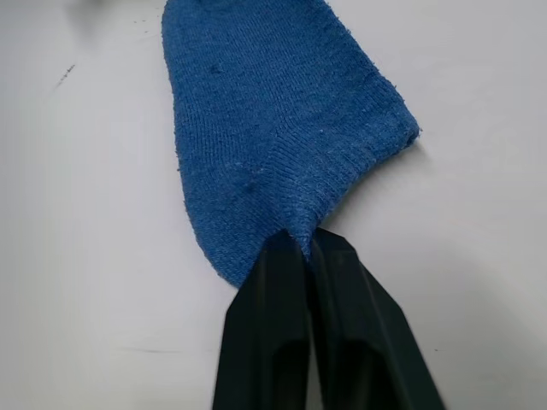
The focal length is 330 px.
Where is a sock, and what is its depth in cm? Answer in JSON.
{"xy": [285, 111], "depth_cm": 11.6}
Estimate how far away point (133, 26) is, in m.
0.154
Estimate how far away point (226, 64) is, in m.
0.133
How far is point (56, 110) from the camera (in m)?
0.137
